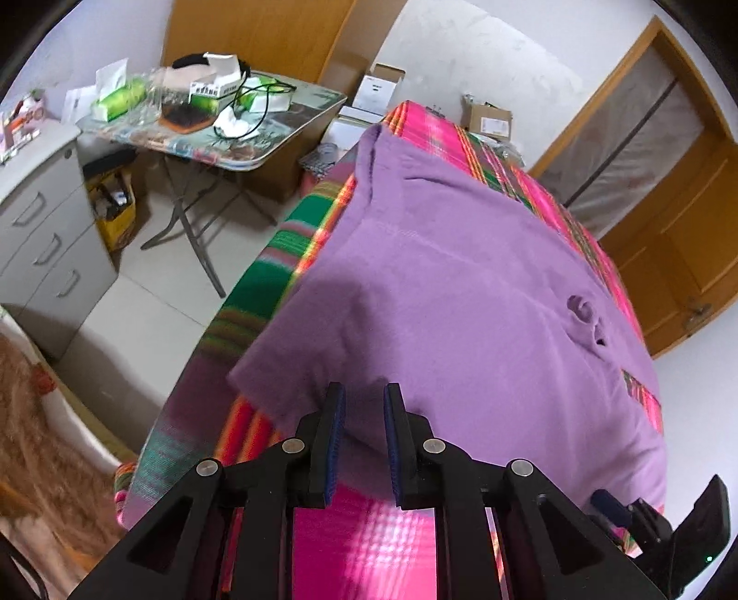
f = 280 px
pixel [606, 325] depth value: 24.7 cm
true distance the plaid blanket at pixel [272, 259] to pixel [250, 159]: 34.4 cm
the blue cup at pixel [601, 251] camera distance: Not in the image
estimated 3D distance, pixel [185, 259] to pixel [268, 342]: 97.9 cm
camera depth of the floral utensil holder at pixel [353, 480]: No floral utensil holder in view
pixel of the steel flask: Not in frame
